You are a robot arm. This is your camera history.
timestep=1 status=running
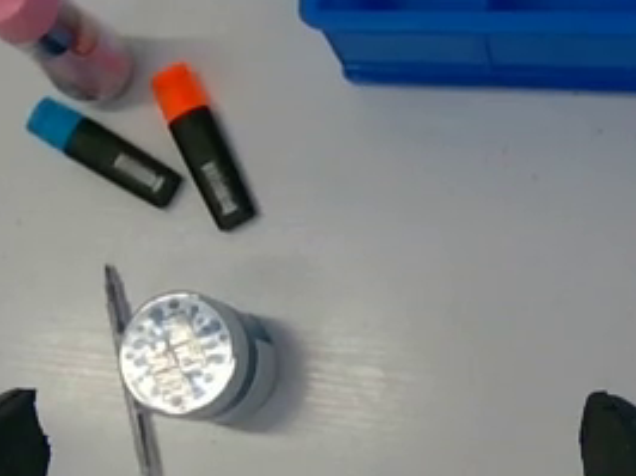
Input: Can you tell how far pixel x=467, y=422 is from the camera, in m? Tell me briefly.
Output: The camera is 0.495 metres from pixel x=467, y=422.
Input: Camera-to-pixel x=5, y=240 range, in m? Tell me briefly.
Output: Maybe 0.589 metres.
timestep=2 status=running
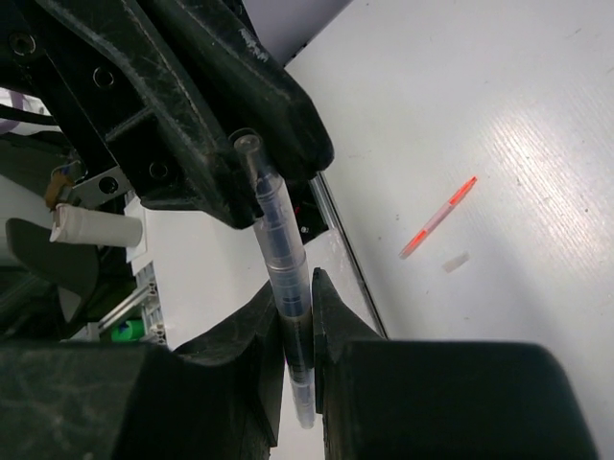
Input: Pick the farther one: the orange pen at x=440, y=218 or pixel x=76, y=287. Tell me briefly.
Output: Pixel x=76, y=287 is the farther one.
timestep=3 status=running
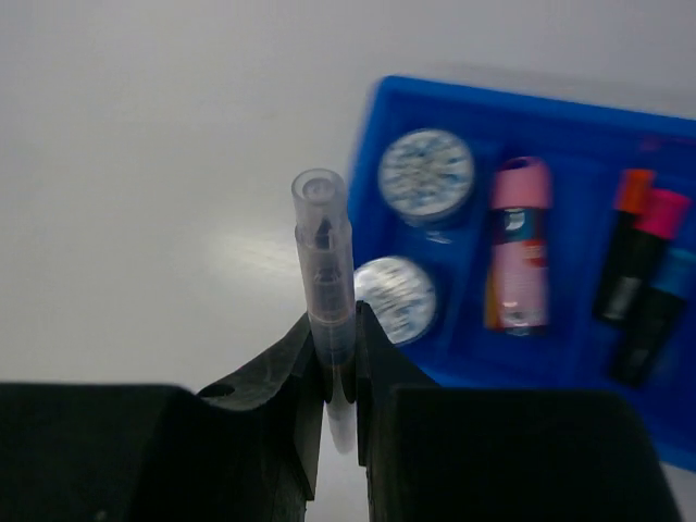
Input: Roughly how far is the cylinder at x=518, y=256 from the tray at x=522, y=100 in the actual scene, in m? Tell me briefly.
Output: Looks like 0.105 metres.
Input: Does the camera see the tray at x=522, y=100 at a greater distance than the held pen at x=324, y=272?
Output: yes
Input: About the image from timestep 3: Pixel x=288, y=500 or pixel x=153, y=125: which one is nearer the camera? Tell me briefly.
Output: Closer: pixel x=288, y=500
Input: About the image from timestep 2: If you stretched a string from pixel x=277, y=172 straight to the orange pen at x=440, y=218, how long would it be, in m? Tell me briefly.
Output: It comes to 0.452 metres.
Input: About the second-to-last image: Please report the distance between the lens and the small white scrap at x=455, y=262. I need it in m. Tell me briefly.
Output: It's about 0.482 metres away.
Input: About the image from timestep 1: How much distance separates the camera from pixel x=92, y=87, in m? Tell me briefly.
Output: Pixel x=92, y=87 sits about 0.565 metres away.
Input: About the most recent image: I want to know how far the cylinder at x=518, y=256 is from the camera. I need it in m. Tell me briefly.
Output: That's 0.303 metres.
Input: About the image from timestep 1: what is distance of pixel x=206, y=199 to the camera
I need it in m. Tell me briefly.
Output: Around 0.551 metres.
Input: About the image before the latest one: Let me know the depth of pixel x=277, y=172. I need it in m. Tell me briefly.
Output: It's about 0.082 metres away.
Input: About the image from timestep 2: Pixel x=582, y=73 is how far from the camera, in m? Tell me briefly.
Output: 0.425 metres or so.
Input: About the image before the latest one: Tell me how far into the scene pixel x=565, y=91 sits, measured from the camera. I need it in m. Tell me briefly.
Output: Its depth is about 0.433 metres.
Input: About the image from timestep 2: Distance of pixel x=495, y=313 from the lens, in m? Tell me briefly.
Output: I'd estimate 0.443 metres.
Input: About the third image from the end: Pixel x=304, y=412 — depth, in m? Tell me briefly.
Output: It's 0.518 metres away.
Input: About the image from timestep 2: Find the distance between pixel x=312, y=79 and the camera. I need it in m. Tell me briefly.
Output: Somewhere near 0.685 metres.
